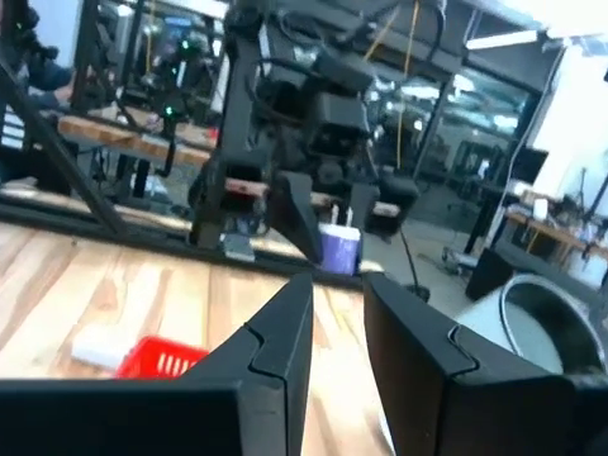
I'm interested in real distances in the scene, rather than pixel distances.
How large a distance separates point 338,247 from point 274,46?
332mm

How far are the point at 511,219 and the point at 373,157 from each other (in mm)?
3599

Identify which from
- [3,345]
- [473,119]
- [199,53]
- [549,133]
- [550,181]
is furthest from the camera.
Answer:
[473,119]

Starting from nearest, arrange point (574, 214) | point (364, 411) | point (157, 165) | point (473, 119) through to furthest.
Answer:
point (364, 411), point (157, 165), point (574, 214), point (473, 119)

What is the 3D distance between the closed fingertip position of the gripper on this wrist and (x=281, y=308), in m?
0.031

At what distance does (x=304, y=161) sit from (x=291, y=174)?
31 mm

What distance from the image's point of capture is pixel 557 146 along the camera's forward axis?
4157 millimetres

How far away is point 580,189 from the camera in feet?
12.279

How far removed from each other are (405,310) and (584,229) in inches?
154.77

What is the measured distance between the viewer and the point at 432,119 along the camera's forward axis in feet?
15.417

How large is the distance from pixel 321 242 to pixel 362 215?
0.192 ft

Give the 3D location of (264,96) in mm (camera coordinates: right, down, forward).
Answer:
(-45, -149, 467)

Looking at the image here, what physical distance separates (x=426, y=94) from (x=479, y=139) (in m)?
0.813

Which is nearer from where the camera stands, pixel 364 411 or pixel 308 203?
pixel 308 203

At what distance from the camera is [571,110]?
13.664 ft

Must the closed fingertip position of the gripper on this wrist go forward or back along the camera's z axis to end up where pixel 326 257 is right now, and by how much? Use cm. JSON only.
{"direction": "forward", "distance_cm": 20.7}

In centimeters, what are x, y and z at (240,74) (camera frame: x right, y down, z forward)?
(-9.8, -23.7, 63.5)

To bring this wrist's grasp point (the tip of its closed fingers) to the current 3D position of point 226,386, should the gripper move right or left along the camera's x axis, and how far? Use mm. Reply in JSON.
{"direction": "left", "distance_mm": 19}

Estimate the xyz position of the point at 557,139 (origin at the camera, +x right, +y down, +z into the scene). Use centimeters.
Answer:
(261.5, -90.6, 418.4)

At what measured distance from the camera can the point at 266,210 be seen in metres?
0.364

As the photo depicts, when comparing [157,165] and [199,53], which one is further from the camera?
[199,53]

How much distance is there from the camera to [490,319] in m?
0.335

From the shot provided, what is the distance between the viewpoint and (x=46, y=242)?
58.6 centimetres

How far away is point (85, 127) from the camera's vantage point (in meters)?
1.504

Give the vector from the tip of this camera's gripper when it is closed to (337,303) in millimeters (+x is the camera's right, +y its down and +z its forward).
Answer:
(44, 107, 578)

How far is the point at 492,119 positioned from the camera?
4.683m

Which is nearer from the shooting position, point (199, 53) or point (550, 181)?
point (199, 53)
